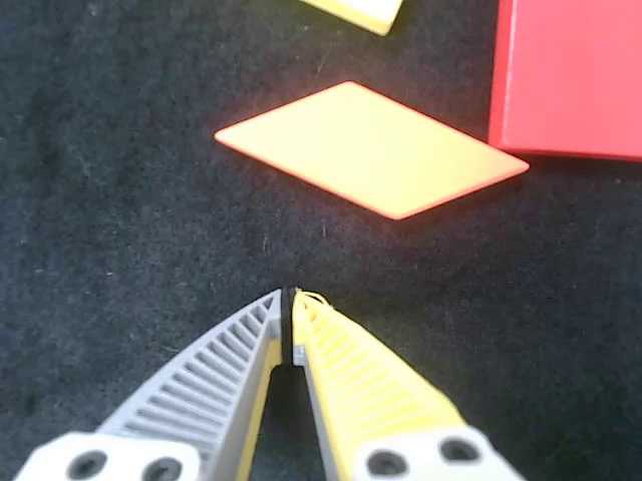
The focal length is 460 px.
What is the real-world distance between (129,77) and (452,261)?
0.097 m

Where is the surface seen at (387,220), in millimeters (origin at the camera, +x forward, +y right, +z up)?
(121, 21, 4)

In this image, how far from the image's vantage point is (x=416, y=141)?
114mm

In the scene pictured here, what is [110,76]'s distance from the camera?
118 millimetres

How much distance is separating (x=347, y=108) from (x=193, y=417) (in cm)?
7.7

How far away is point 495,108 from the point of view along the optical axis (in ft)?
0.387

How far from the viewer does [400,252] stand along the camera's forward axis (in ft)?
0.401

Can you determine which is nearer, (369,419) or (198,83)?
(369,419)

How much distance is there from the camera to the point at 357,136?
4.47 inches

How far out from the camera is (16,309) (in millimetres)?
122

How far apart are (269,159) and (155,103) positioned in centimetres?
3.3

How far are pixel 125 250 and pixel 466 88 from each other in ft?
0.325

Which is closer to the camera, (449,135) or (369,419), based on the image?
(369,419)

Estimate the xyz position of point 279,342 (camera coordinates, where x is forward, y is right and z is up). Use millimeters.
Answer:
(116, -8, -27)

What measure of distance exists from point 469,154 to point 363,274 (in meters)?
0.041

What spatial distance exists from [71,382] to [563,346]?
0.440 ft

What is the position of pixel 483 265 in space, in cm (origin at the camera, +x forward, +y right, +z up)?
(12.3, 4.6, -0.8)

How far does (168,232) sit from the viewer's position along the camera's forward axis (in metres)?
0.121

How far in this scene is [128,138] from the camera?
0.389 ft

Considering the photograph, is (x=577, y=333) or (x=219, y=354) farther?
(x=577, y=333)

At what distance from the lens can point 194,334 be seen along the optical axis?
12.4cm
